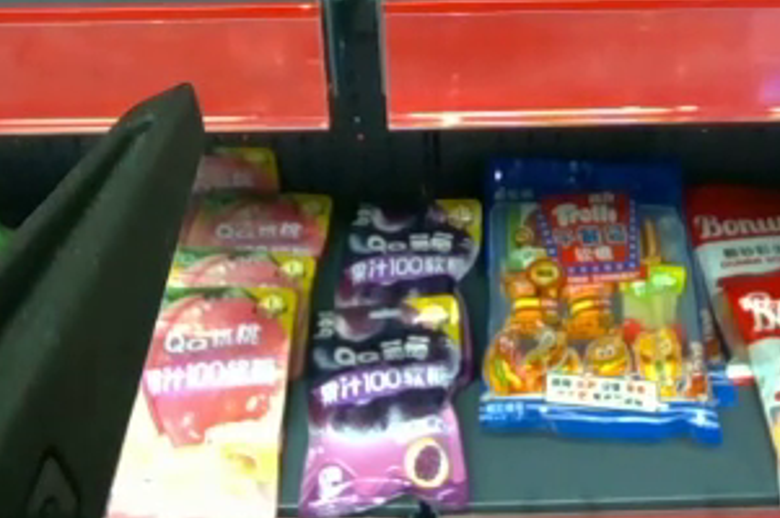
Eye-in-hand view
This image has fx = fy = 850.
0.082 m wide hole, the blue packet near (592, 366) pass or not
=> No.
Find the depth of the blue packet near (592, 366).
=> 0.598 m.
